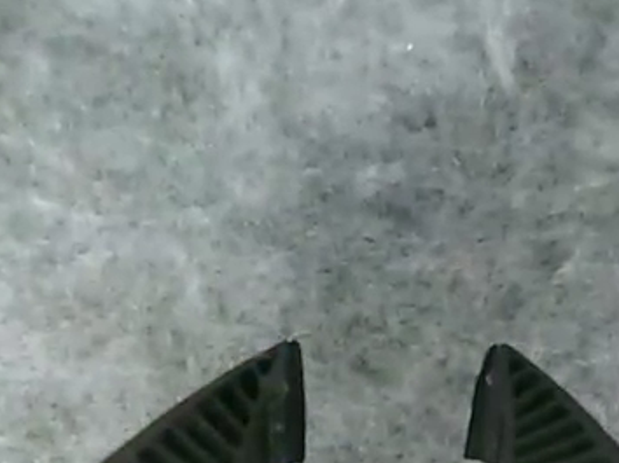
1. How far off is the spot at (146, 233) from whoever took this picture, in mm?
I'd estimate 138 millimetres.
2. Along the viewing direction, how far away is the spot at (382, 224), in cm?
Maybe 14.0 centimetres.
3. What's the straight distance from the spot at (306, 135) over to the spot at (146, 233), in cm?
That's roughly 3.3 centimetres.
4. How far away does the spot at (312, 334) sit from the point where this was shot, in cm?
14.2 centimetres.
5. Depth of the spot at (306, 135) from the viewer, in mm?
137 millimetres.
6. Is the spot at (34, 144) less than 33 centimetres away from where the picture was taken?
Yes.
